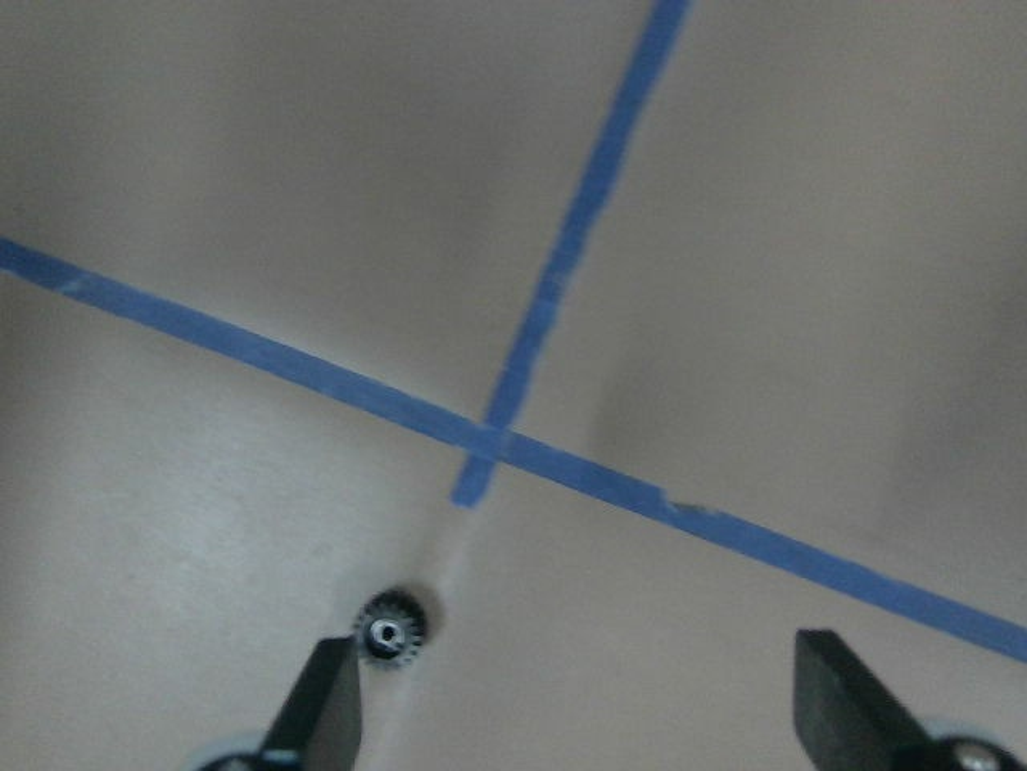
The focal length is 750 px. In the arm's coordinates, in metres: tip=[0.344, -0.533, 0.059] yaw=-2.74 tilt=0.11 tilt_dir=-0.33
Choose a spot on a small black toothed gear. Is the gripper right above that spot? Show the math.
Small black toothed gear: pixel (390, 627)
Going straight down, the gripper lands at: (574, 565)
Error right in the picture ≈ -0.057 m
Error up in the picture ≈ -0.019 m
Picture right, in the arm's axes = (cos(yaw), sin(yaw)) = (cos(-2.74), sin(-2.74)) = (-0.920, -0.391)
Picture up, in the arm's axes = (-sin(yaw), cos(yaw)) = (0.391, -0.920)
Move = error right × picture right + error up × picture up = -0.057 × (-0.920, -0.391) + (-0.019) × (0.391, -0.920) = (0.045, 0.040) m
Target = tip + move = (0.344, -0.533) + (0.045, 0.040) = (0.389, -0.493) m
Distance to move = √(0.045² + 0.040²) = 0.060 m
Lined up (within 0.02 m)? 0.060 ≥ 0.02, so no
